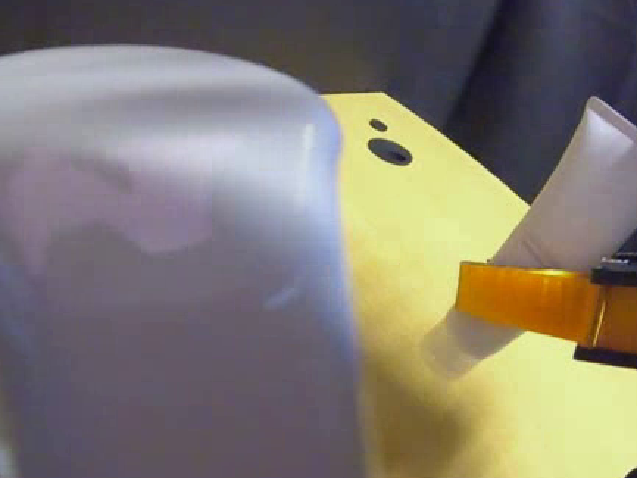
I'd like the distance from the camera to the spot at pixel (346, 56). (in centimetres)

about 53.3cm

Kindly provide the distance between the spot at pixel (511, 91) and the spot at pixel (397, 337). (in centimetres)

about 61.0cm

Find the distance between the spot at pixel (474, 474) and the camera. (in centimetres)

about 27.9cm

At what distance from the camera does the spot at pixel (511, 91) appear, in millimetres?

about 745mm

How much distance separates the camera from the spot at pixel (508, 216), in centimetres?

about 52.8cm

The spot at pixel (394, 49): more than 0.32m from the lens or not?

yes

